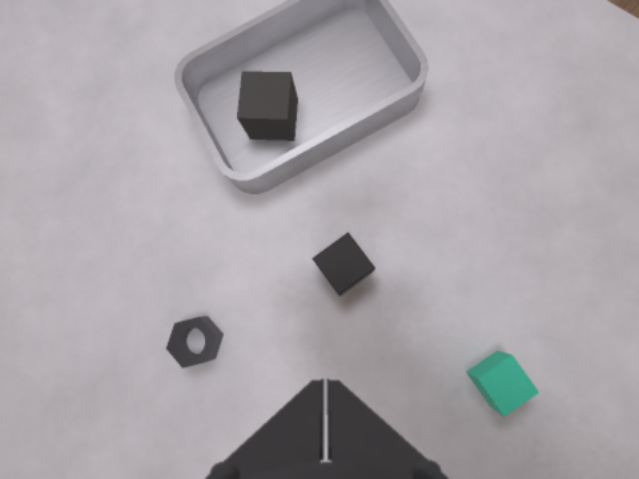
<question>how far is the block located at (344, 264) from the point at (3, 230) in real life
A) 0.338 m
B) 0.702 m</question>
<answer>A</answer>
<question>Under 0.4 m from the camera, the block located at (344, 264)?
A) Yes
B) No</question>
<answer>A</answer>
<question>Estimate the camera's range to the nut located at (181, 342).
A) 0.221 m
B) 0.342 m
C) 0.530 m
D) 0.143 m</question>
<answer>B</answer>
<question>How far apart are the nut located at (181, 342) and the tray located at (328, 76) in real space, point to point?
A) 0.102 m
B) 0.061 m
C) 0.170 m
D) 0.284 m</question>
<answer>D</answer>
